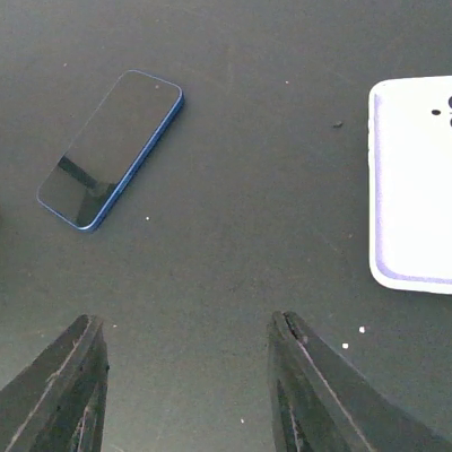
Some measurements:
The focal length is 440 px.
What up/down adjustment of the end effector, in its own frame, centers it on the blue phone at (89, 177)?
Down 8.8 cm
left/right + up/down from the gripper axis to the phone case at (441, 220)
Right 16.0 cm / down 6.9 cm
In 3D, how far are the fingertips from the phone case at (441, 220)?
24.1 cm
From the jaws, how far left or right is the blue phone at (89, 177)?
Left 7.8 cm
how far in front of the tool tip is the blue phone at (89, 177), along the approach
26.4 cm
